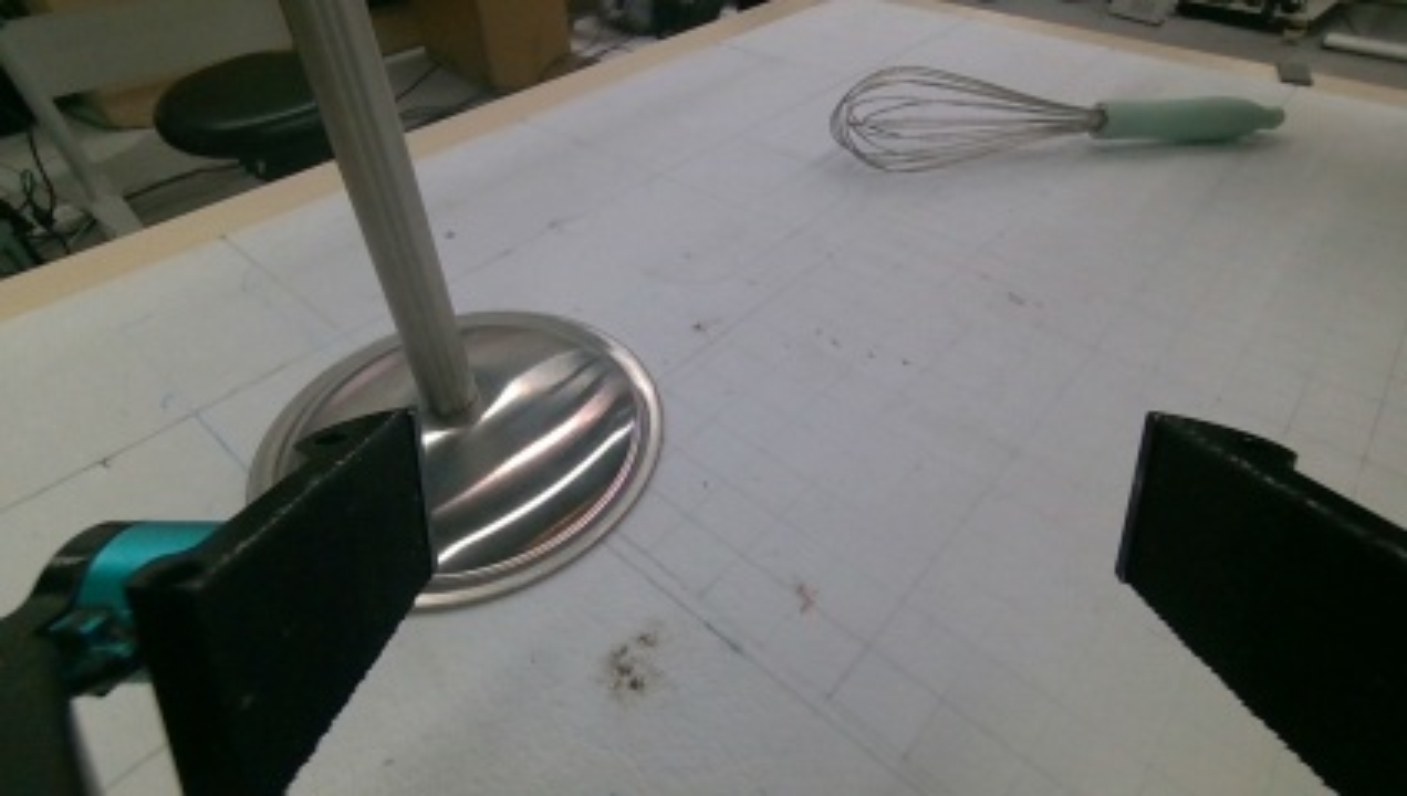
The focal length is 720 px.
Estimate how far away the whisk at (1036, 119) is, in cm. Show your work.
True size ≈ 27.6 cm
Edge pixels: (831, 119), (1282, 119)
Size in the image = 1282 - 831 = 451 px
Depth = focal length · true size / size in the image = 720 · 27.6 / 451 = 44.1 cm
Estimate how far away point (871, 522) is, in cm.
23.9
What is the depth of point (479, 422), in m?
0.26
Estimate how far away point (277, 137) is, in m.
1.01
